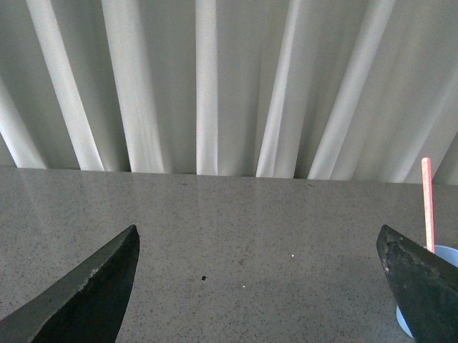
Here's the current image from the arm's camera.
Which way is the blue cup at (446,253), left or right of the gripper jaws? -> Right, that's it.
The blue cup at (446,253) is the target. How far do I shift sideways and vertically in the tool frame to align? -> Move 9.6 inches to the right and 6.8 inches down.
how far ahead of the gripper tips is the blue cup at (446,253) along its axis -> 6.4 inches.
